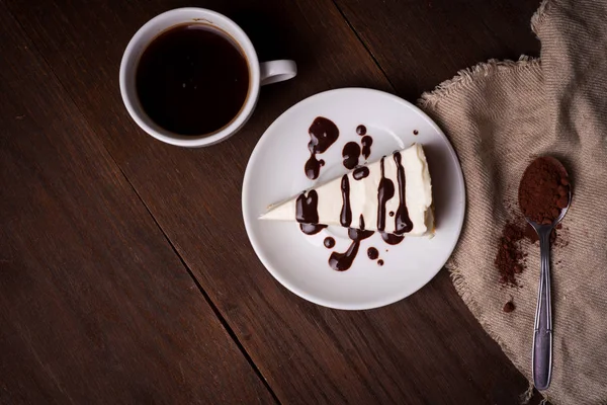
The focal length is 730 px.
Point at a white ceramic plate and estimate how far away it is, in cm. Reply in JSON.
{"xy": [291, 179], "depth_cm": 46.7}
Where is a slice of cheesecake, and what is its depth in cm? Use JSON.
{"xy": [369, 198], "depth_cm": 45.3}
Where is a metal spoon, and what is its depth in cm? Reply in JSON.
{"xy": [543, 301], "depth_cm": 46.5}
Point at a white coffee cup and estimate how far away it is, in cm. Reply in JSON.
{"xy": [220, 23], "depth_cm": 43.8}
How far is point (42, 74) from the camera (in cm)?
47.5
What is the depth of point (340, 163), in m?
0.469
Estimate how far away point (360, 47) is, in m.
0.473
